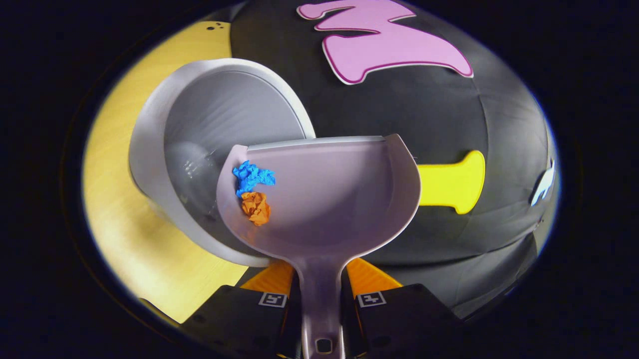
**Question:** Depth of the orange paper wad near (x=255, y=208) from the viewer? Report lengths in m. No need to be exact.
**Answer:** approx. 0.15 meters

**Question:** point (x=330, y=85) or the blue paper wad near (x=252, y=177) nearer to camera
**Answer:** the blue paper wad near (x=252, y=177)

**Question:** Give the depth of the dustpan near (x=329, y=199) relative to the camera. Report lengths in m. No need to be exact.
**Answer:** approx. 0.16 meters

